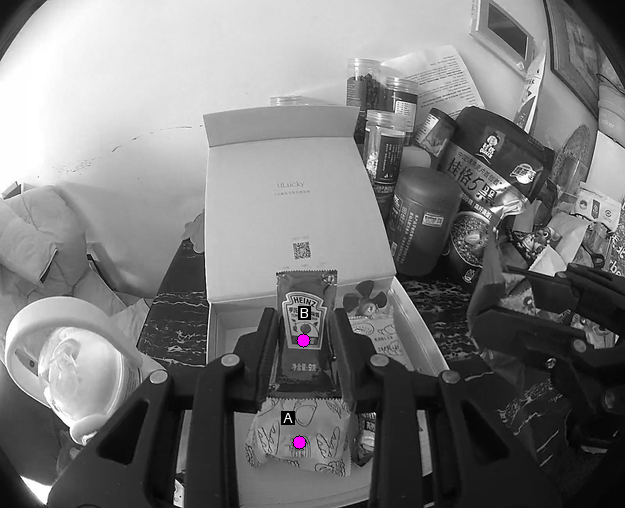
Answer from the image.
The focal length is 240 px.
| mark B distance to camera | 117 mm. |
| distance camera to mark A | 145 mm. |
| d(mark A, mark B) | 109 mm. |
